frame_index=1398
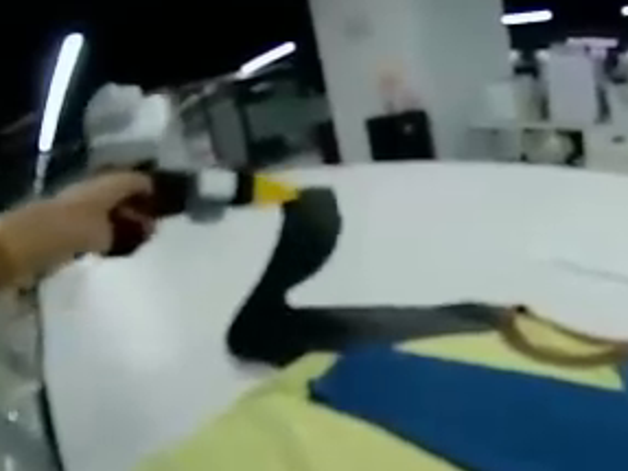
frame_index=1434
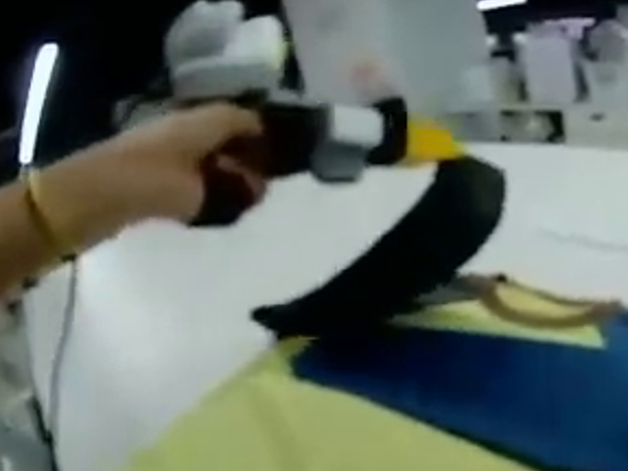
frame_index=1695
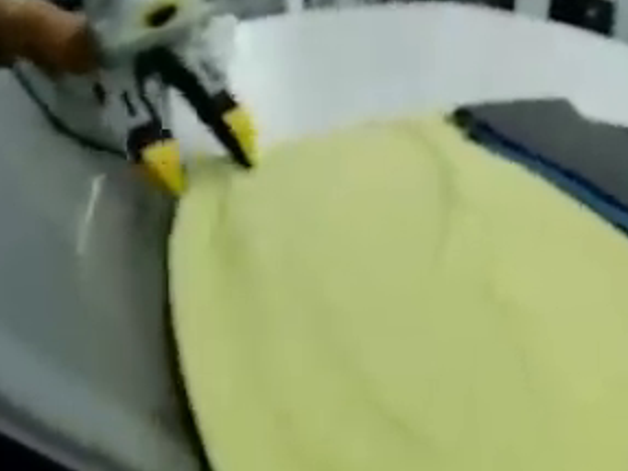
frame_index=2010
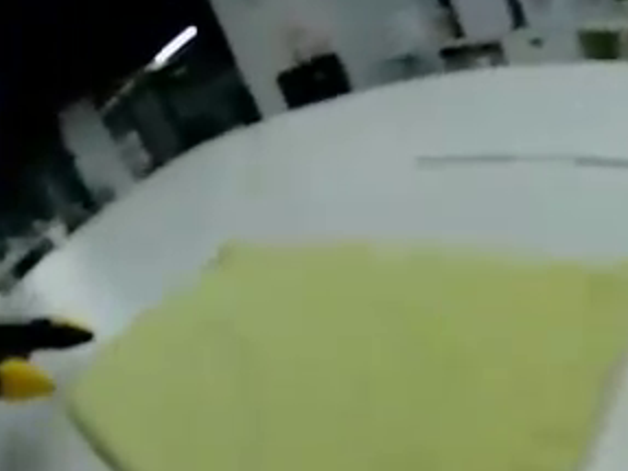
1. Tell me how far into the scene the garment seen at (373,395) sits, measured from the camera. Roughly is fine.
roughly 196 mm
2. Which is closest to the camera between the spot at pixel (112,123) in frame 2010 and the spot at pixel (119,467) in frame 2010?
the spot at pixel (119,467) in frame 2010
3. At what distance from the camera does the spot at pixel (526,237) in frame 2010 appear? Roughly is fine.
roughly 255 mm
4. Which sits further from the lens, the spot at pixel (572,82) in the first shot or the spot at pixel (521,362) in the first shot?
the spot at pixel (572,82) in the first shot
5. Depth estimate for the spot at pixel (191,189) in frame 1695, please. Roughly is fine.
roughly 329 mm
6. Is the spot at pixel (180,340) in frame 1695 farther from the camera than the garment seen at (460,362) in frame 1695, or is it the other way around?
the spot at pixel (180,340) in frame 1695
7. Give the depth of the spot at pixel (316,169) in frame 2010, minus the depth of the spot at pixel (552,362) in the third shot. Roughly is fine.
408 mm
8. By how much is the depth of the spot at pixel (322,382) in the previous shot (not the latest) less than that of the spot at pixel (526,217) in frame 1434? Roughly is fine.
374 mm
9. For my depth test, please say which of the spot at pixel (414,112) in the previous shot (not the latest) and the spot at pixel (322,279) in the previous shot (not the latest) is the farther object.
the spot at pixel (414,112) in the previous shot (not the latest)
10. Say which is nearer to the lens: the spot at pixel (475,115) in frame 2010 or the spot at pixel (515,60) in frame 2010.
the spot at pixel (475,115) in frame 2010
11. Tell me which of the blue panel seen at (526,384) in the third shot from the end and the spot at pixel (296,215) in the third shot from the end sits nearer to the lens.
the blue panel seen at (526,384) in the third shot from the end
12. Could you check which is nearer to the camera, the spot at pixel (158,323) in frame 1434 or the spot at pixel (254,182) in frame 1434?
the spot at pixel (254,182) in frame 1434
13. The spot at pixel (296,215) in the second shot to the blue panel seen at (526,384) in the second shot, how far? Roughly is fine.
roughly 637 mm
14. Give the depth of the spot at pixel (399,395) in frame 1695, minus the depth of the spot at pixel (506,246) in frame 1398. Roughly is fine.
-406 mm
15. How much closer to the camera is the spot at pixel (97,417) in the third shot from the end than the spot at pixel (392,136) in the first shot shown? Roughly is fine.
2353 mm
